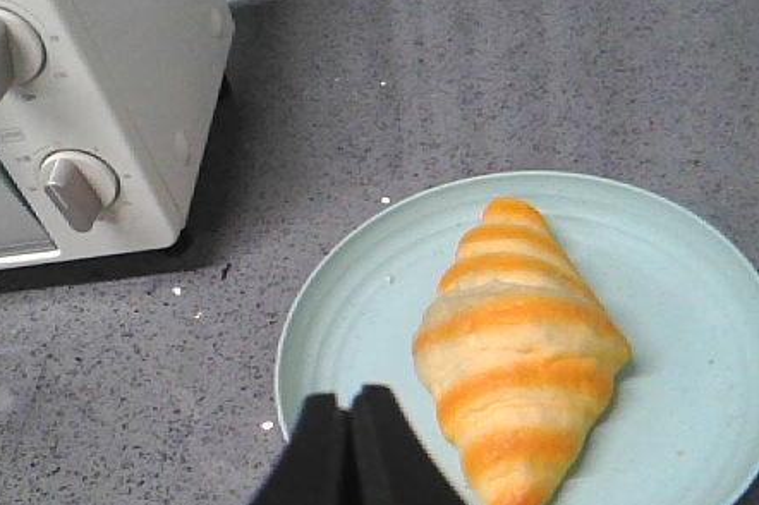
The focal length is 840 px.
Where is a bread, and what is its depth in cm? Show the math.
Position in the image: (522, 352)
Opposite edges: (425, 315), (597, 417)
Apparent size = sqrt((597 - 425)^2 + (417 - 315)^2) = 200 px
Physical size ≈ 7.6 cm
Depth = focal length * physical size / apparent size = 840 * 7.6 / 200 = 31.9 cm
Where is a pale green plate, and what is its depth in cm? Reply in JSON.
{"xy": [682, 440], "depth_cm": 31.8}
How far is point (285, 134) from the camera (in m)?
0.52
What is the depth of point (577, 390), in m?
0.31
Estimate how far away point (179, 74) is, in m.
0.45
